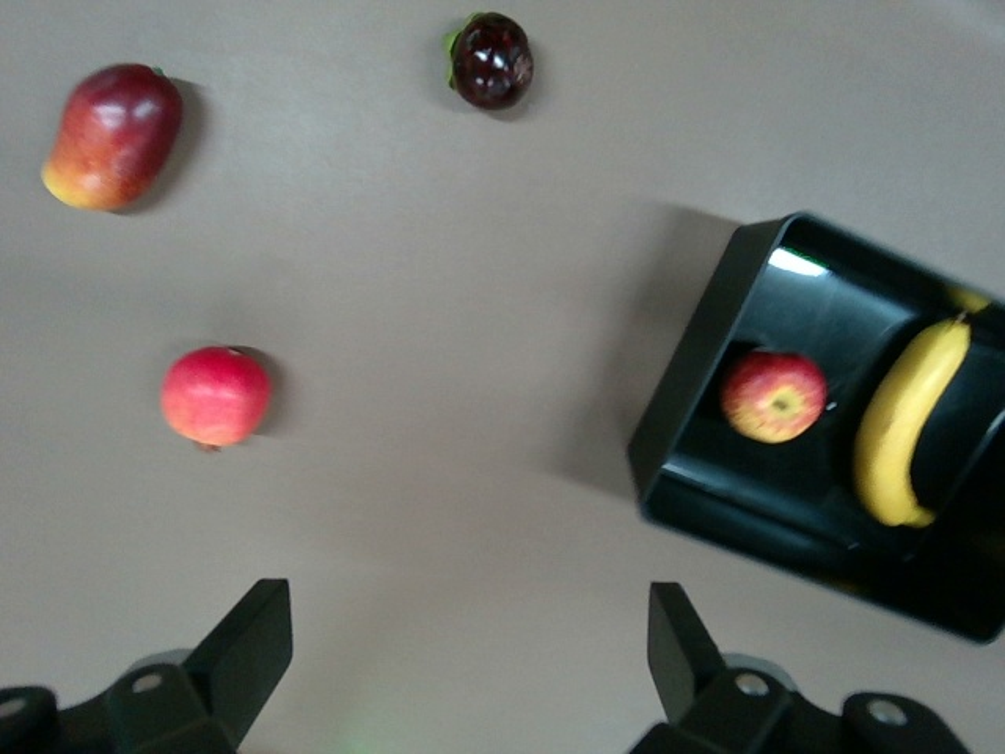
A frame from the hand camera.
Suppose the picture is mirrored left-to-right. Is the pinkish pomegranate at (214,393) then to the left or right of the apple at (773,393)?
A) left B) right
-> B
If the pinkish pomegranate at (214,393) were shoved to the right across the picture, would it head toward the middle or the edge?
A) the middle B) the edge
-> A
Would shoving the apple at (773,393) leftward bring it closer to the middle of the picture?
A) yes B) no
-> A
